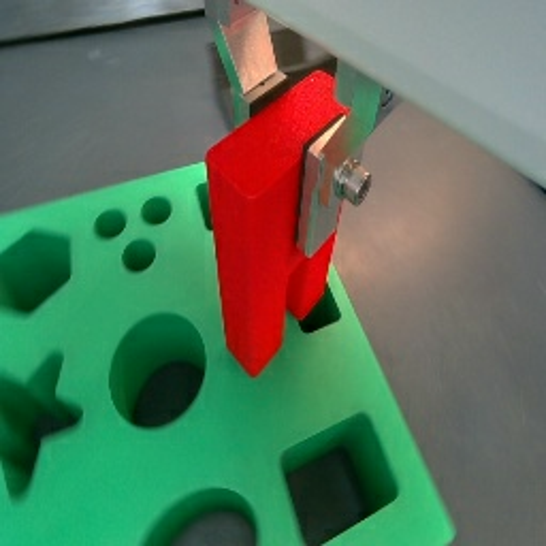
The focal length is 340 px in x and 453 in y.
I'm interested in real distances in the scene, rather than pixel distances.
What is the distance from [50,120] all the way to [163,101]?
0.398 ft

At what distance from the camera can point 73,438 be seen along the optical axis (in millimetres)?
166

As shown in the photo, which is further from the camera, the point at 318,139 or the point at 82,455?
the point at 82,455

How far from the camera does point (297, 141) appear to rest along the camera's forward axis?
0.114 metres

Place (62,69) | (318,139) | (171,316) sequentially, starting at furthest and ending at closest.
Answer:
1. (62,69)
2. (171,316)
3. (318,139)

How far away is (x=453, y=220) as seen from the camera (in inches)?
12.63

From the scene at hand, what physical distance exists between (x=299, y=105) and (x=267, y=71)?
0.016 metres

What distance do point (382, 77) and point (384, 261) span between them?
0.783ft

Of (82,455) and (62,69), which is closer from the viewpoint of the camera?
(82,455)

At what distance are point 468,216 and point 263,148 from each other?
290mm

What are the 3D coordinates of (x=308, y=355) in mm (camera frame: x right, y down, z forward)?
(24, 35, 194)

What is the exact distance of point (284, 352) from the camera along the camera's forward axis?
19.4 centimetres

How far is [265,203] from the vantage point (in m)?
0.108

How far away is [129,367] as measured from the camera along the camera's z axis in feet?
0.681

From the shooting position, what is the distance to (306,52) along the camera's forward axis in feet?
1.350

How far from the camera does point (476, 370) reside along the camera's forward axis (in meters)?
0.250

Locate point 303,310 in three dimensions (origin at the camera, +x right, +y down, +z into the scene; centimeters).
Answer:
(2.2, 1.5, 19.8)

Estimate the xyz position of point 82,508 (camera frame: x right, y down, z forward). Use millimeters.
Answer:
(-85, 81, 153)

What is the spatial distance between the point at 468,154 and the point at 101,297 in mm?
382

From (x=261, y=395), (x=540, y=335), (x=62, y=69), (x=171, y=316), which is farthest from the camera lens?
(x=62, y=69)

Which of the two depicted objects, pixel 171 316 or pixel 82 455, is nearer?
pixel 82 455

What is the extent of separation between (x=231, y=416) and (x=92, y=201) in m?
0.157

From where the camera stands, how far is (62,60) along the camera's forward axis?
415 mm
